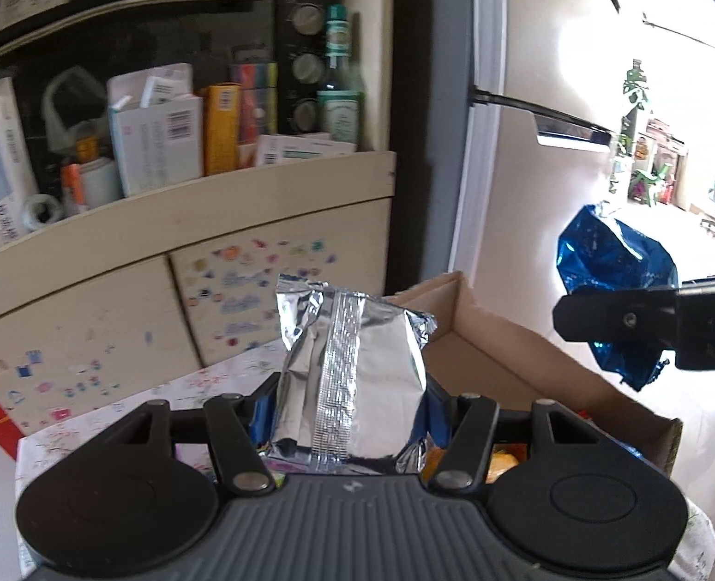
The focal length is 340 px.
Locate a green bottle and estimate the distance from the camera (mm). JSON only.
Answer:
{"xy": [339, 95], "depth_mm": 353}

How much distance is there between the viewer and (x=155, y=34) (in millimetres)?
238

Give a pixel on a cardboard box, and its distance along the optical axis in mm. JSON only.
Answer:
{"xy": [517, 353], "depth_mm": 326}

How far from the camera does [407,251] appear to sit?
21.19 inches

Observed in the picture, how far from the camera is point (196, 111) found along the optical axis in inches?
9.37

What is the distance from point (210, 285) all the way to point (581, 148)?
0.60 m

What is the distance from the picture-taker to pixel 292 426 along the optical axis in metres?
0.11

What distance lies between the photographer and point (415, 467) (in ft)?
0.38

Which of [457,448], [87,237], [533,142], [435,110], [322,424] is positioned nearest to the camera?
[457,448]

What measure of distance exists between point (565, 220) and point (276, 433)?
613mm

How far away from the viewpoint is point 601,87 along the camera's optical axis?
1.471ft

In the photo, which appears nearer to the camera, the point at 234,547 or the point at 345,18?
the point at 234,547

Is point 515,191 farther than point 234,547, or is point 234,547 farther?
point 515,191

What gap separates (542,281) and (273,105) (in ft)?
1.77

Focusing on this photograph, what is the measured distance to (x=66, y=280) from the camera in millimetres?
224

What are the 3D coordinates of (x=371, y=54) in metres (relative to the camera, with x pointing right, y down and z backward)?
(0.017, -0.274, -0.331)

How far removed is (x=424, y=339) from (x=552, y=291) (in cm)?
63.8

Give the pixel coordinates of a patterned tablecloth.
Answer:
(123, 408)

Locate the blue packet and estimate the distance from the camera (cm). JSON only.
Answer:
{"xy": [615, 265], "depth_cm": 10.8}

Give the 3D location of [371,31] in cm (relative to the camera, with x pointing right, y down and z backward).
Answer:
(1.8, -30.0, -31.5)

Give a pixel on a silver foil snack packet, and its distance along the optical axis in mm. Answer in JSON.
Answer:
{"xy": [351, 372], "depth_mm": 122}

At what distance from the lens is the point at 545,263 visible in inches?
21.89
